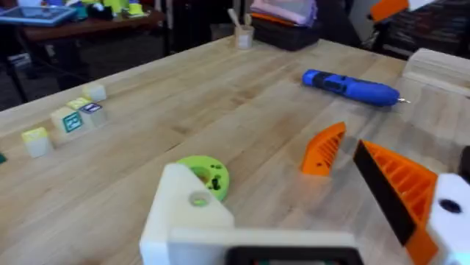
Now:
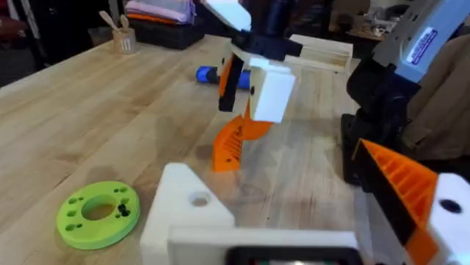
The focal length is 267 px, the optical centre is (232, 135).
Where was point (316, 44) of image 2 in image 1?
[448, 62]
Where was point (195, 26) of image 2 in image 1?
[312, 30]
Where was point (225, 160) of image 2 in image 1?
[315, 164]
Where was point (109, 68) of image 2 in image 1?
[225, 60]
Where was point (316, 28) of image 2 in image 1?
[454, 44]
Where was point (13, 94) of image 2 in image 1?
[150, 71]
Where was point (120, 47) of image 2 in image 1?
[238, 42]
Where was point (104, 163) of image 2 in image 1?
[206, 141]
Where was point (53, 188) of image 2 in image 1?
[165, 151]
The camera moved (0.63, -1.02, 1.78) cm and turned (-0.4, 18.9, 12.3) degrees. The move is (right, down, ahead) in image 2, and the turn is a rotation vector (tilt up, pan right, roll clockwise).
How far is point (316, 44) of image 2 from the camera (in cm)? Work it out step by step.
Same point in image 1: (448, 62)
Lens distortion: small
With the camera's turn undone = (448, 62) rotated by (0.4, -18.9, -12.3) degrees = (314, 44)
Parallax in x = 314 - 316 = -2 px, too small to triangulate
Depth ≈ 78.3 cm
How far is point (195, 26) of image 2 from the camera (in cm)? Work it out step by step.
Same point in image 1: (312, 30)
Lens distortion: small
With the camera's turn undone = (312, 30) rotated by (0.4, -18.9, -12.3) degrees = (199, 26)
Parallax in x = 199 - 195 = 4 px, too small to triangulate
Depth ≈ 82.7 cm
